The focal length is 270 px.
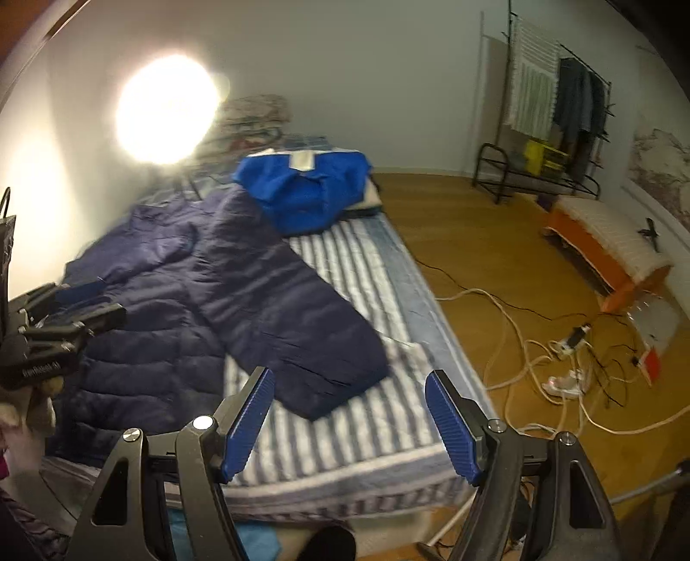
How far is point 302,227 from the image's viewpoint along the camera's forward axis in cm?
51.4

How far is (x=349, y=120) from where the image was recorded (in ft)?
4.895

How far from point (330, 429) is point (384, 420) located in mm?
58

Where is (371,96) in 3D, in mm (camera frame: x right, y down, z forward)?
(158, -1356, 1391)

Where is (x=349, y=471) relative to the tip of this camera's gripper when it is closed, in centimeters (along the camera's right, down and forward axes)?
(0.0, 13.5, 9.4)

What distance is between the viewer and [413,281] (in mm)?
447

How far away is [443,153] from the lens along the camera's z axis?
70.97 inches

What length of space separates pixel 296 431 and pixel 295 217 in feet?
1.319

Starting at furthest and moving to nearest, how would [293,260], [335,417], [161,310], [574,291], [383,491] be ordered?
[574,291], [293,260], [161,310], [335,417], [383,491]

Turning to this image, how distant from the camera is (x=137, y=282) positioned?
395mm

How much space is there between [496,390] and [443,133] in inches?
74.56

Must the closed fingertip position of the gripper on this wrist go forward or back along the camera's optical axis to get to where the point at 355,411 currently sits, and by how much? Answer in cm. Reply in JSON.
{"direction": "forward", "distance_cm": 14.4}

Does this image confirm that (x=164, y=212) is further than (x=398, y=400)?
Yes

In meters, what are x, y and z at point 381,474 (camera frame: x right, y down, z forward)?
(0.033, 0.175, 0.221)

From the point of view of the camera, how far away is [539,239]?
124.7 centimetres

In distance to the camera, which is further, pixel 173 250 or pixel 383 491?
pixel 173 250

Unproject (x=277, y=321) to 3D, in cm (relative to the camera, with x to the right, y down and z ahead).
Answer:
(-9.6, 3.1, 35.1)

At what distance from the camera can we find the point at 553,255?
1126mm

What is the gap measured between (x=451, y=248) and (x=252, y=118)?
112.9cm

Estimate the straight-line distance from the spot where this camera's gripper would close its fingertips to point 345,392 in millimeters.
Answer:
173

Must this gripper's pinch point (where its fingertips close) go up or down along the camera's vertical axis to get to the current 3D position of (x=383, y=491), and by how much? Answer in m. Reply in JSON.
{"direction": "down", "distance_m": 0.158}

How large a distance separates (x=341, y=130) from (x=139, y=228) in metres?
1.459

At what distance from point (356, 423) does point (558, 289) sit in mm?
1155

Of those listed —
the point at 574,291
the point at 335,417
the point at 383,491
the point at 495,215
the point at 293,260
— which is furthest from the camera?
the point at 495,215

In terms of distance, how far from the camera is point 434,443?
0.797ft

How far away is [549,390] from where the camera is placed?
575 mm

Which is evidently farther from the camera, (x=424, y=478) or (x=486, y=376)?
(x=486, y=376)
